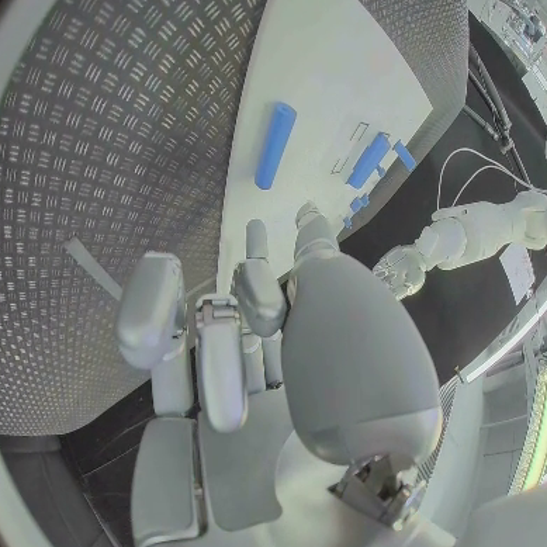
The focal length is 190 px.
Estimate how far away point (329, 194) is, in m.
0.26
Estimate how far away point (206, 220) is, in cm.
14.6
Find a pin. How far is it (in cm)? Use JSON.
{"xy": [276, 145], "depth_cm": 11.2}
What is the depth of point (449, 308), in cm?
93.0
